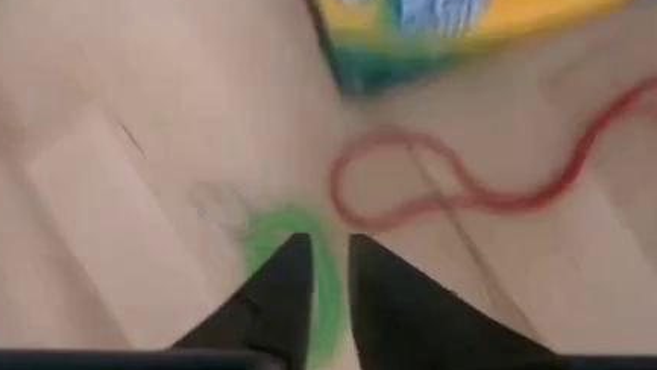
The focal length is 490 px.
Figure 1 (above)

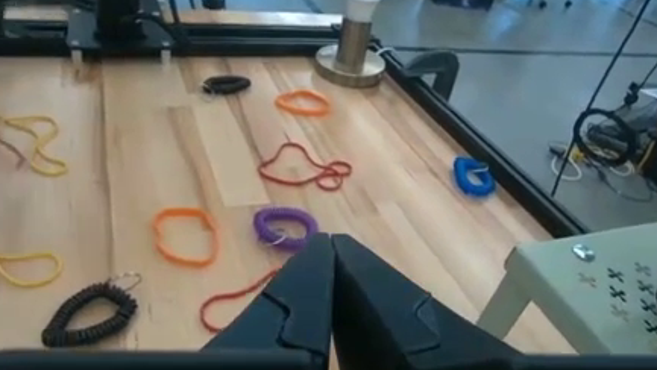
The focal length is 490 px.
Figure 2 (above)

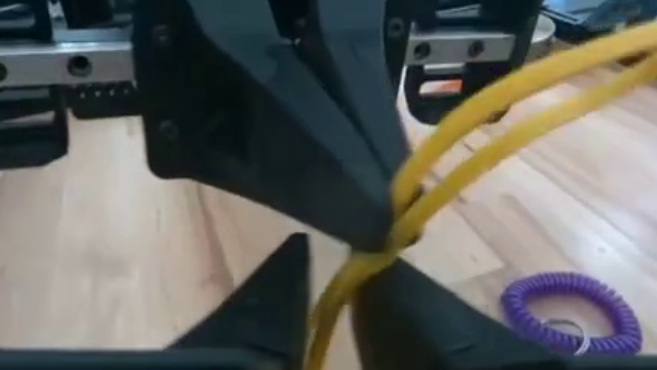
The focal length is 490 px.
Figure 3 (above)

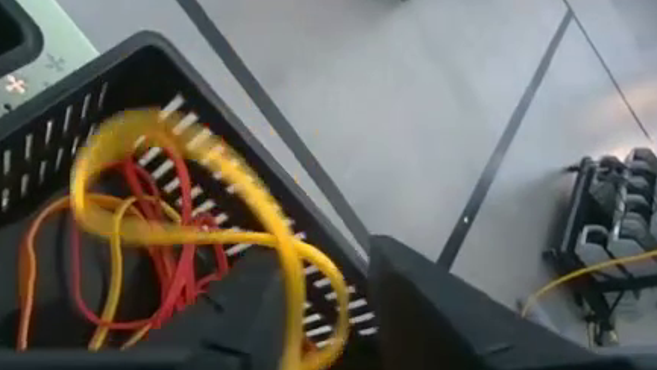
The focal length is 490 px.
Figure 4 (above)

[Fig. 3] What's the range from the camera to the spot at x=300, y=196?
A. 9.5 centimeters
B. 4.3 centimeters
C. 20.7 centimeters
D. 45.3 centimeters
A
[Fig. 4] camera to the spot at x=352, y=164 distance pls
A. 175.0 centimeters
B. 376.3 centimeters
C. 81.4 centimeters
A
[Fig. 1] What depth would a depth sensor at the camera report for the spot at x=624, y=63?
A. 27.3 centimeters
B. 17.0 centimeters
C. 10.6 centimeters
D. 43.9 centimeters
B
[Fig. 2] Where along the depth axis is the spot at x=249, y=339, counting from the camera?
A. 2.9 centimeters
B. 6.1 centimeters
B
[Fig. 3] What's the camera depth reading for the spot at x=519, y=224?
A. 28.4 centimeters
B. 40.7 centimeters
A
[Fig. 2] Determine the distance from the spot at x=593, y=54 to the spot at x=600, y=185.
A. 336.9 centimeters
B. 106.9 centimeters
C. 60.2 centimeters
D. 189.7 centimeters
D
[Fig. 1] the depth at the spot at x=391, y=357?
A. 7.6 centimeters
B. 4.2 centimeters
A
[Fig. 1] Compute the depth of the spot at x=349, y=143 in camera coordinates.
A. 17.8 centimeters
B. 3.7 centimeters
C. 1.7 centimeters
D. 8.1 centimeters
A
